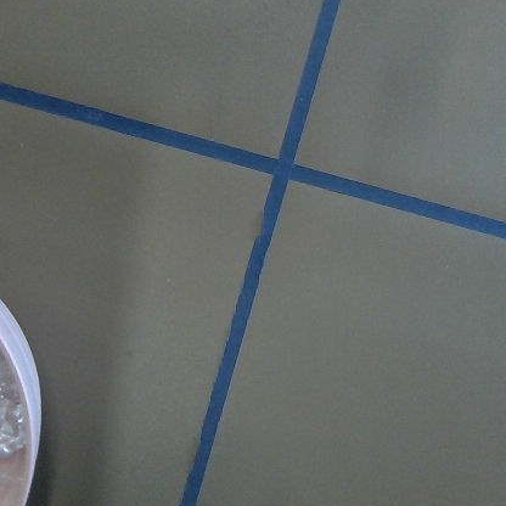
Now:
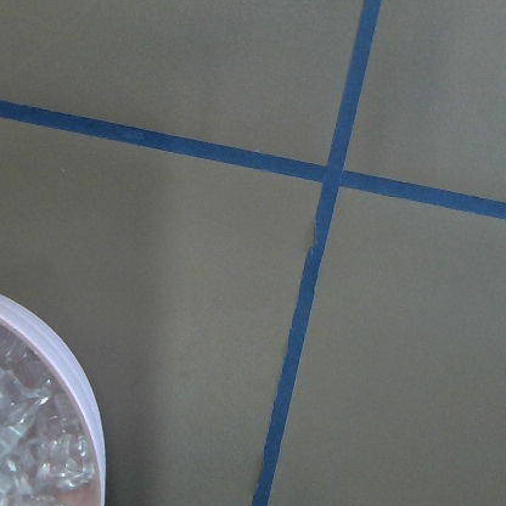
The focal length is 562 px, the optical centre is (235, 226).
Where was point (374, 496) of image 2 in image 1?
[304, 481]
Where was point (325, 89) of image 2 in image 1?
[280, 86]
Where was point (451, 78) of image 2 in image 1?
[400, 84]
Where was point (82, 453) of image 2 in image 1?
[19, 419]
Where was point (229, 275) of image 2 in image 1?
[178, 258]
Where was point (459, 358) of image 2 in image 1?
[392, 351]
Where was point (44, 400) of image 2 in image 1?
out of view
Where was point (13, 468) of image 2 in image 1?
out of view
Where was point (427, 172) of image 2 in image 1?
[372, 171]
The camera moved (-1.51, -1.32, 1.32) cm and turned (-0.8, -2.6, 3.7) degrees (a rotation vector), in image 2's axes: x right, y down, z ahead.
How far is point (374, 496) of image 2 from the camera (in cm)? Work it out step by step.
Match in image 1: (304, 481)
Lens distortion: small
With the camera's turn undone = (304, 481) rotated by (0.8, 2.6, -3.7) degrees = (346, 468)
Disparity in x = 346 - 374 = -28 px
Pixels from centre = 346 - 235 = 111 px
Depth = (focal length * move right - pixels from centre * move ahead) / disparity = (562 * (-1.51) - 111 * 1.32) / (-28) = (-848.62 - 146.52) / (-28) = -995.14 / (-28) = 35.5 cm
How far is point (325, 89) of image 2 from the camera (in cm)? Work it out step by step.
Match in image 1: (280, 86)
Lens distortion: small
With the camera's turn undone = (280, 86) rotated by (0.8, 2.6, -3.7) degrees = (296, 74)
Disparity in x = 296 - 325 = -29 px
Pixels from centre = 296 - 235 = 61 px
Depth = (focal length * move right - pixels from centre * move ahead) / disparity = (562 * (-1.51) - 61 * 1.32) / (-29) = (-848.62 - 80.52) / (-29) = -929.14 / (-29) = 32.0 cm
